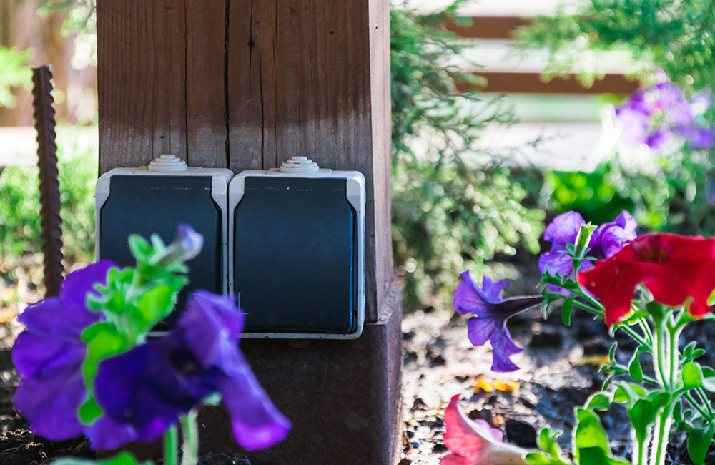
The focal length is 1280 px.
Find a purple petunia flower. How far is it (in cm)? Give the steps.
Location: (190, 377)
Endpoints: (97, 375), (257, 381)
Apparent span = √((257 − 97)² + (381 − 375)²) = 160 px
Physical span ≈ 6.0 cm
Distance from the camera = focal length × physical span / apparent span = 1280 × 6.0 / 160 = 48.0 cm
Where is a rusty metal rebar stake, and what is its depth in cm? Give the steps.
Location: (47, 177)
Endpoints: (43, 66), (53, 293)
Apparent span = √((53 − 43)² + (293 − 66)²) = 227 px
Physical span ≈ 15.4 cm
Distance from the camera = focal length × physical span / apparent span = 1280 × 15.4 / 227 = 86.8 cm
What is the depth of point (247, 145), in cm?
74.0
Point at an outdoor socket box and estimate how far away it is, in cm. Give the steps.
Location: (298, 251)
Endpoints: (289, 159), (307, 338)
Apparent span = √((307 − 289)² + (338 − 159)²) = 180 px
Physical span ≈ 9.7 cm
Distance from the camera = focal length × physical span / apparent span = 1280 × 9.7 / 180 = 69.0 cm
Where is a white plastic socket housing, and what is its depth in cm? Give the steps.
Location: (352, 198)
Endpoints: (291, 158), (335, 338)
Apparent span = √((335 − 291)² + (338 − 158)²) = 185 px
Physical span ≈ 10.1 cm
Distance from the camera = focal length × physical span / apparent span = 1280 × 10.1 / 185 = 69.9 cm
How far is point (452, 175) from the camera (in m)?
1.189
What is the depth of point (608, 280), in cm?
57.8
